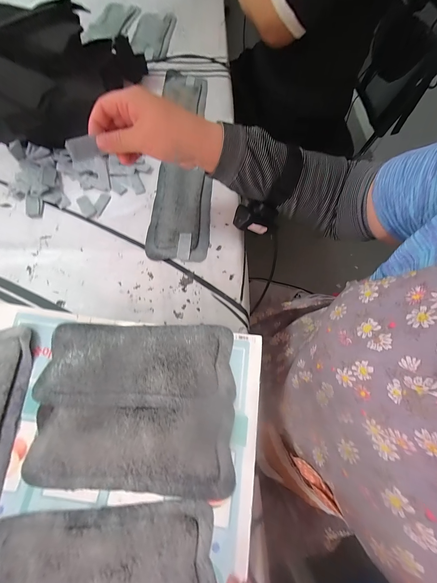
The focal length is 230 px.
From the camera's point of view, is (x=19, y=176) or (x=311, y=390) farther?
(x=19, y=176)

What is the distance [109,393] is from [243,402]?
16.0 cm

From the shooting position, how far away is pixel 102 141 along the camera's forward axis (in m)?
0.270

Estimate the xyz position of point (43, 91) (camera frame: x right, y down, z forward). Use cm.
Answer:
(-30.5, -34.9, 41.0)

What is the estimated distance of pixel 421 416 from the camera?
17.5cm

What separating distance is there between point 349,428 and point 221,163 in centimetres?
32.1

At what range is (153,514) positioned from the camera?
0.800 feet

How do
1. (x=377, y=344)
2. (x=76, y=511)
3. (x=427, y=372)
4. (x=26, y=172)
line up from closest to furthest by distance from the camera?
(x=427, y=372) → (x=377, y=344) → (x=76, y=511) → (x=26, y=172)

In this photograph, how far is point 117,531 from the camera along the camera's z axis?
237 millimetres

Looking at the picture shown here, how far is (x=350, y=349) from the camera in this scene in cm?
24.0

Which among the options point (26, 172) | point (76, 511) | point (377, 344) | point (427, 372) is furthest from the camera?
point (26, 172)

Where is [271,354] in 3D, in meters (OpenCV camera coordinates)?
(0.105, 0.124, 0.463)

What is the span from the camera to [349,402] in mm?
235

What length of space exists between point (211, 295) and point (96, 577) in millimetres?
313

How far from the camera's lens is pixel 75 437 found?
0.265 m

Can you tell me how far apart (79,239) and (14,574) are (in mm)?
389

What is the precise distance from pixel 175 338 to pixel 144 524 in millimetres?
188

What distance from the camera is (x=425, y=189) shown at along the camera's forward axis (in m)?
0.227

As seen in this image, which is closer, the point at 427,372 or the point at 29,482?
the point at 427,372

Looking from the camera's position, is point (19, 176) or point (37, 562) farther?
point (19, 176)

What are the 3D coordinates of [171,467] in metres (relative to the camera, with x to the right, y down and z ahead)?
(-0.051, 0.191, 0.254)

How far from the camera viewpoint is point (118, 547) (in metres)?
0.232

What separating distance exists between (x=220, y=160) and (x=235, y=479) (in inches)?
14.10
